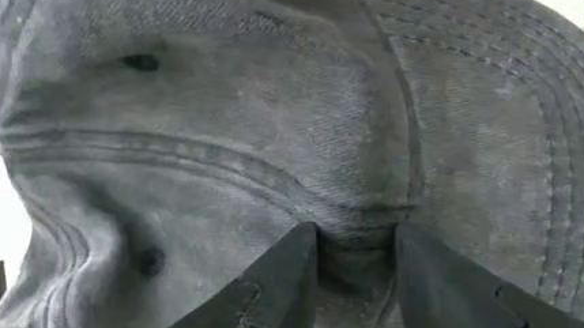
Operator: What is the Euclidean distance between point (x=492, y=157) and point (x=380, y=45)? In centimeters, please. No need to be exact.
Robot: Just about 4cm.
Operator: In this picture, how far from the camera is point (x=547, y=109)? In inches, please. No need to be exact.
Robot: 4in, roughly.
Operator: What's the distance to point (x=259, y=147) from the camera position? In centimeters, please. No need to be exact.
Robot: Point (x=259, y=147) sits about 11cm away.
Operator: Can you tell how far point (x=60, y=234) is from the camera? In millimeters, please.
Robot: It's roughly 129mm from the lens.
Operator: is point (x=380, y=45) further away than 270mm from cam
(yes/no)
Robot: no
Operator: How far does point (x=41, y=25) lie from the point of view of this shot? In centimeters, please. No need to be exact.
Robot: It's about 12cm away.
